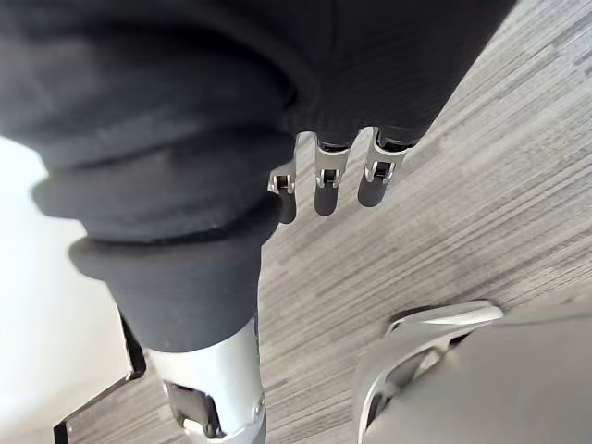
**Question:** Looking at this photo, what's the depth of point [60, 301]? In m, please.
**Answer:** 0.782

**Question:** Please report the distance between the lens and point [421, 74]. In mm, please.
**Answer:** 68

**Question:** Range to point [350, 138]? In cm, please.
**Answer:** 9.6

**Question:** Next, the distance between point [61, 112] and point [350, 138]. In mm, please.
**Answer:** 79

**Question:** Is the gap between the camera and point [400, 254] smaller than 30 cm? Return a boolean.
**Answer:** false

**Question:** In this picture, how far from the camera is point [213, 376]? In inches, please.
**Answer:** 2.7

